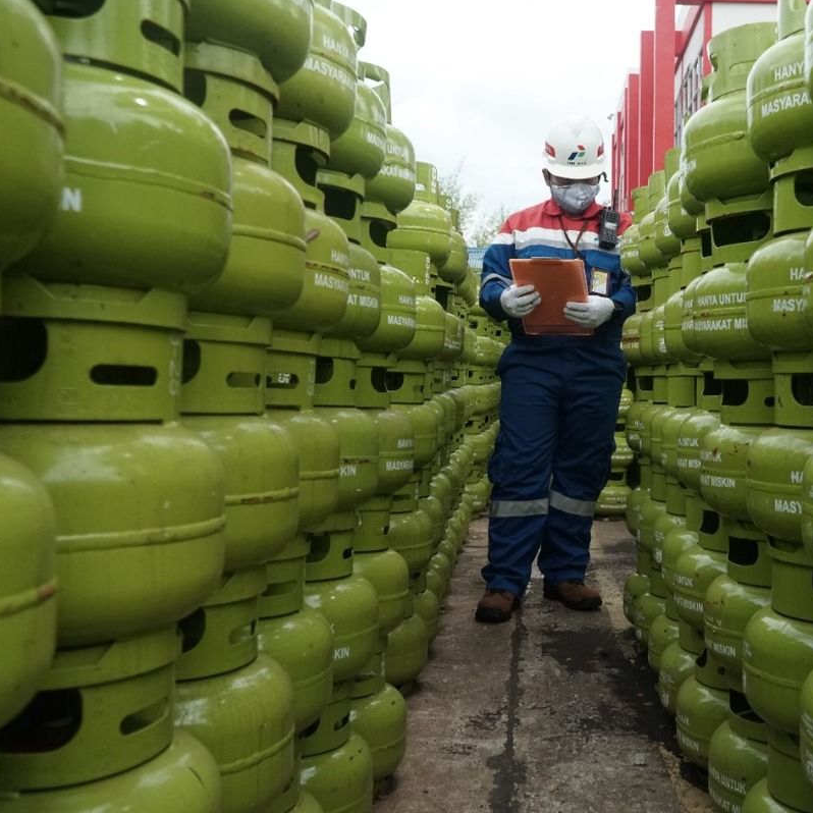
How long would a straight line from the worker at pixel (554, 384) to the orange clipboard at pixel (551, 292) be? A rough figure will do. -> That's roughly 0.4m.
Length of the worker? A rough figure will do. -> That's around 1.8m.
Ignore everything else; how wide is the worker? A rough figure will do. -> About 0.4m, judging by the image.
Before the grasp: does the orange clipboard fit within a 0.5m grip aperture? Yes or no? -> yes
